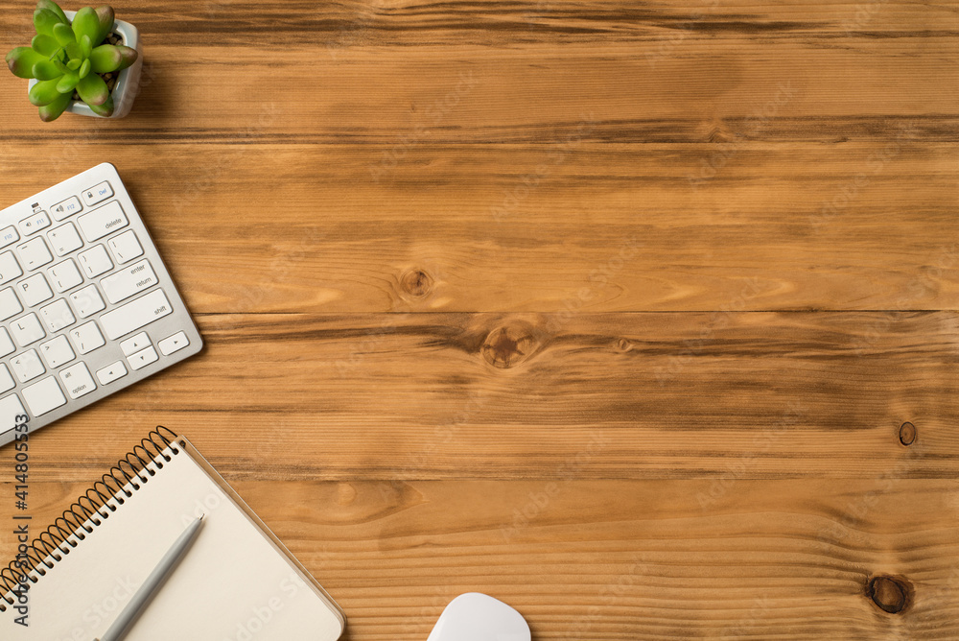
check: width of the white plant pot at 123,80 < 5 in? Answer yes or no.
Yes.
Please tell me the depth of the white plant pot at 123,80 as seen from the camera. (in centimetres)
39.1
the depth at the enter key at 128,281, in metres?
0.396
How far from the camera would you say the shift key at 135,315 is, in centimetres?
39.6
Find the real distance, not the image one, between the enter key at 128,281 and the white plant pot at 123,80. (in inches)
4.5
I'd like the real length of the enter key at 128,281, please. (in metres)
0.031
